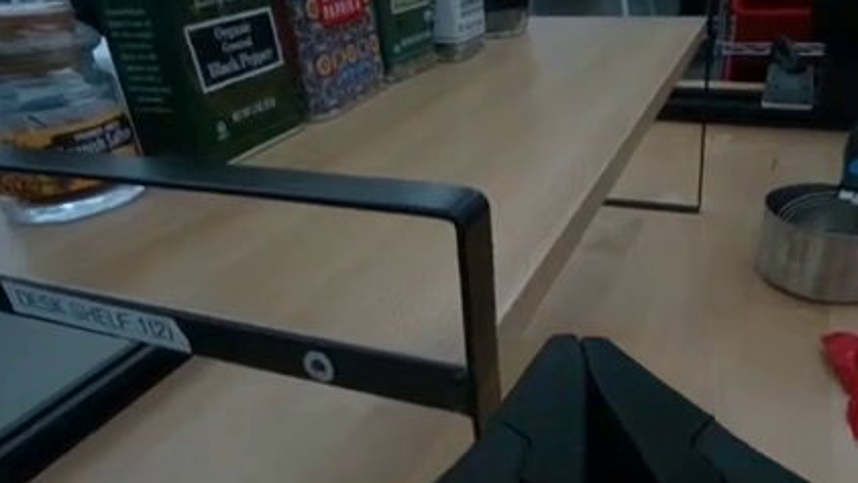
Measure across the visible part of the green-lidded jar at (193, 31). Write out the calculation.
True size ~ 5.6 cm
Endpoints: (110, 43), (278, 19)
Size in pixels = sqrt((278 - 110)**2 + (43 - 19)**2) = 170 px
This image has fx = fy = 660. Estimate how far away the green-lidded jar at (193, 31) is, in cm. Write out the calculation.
Depth = focal length * true size / size in pixels = 660 * 5.6 / 170 = 21.7 cm
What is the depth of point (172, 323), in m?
0.149
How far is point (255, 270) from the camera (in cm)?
16.4
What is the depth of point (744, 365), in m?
0.354
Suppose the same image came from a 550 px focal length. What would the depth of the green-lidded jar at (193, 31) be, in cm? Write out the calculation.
Depth = focal length * true size / size in pixels = 550 * 5.6 / 170 = 18.1 cm
